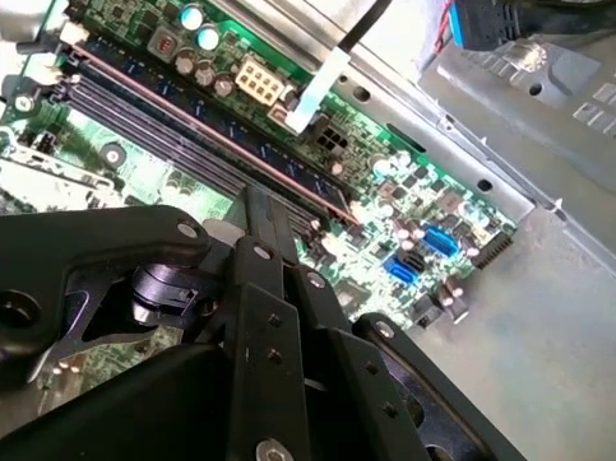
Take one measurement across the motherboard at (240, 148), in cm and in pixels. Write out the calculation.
Actual size: about 24.4 cm
Edges: (26, 67), (504, 249)
Size in the image = sqrt((504 - 26)^2 + (249 - 67)^2) = 511 px
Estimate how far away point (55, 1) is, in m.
0.199
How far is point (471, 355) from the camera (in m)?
0.257
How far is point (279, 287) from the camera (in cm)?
11.2
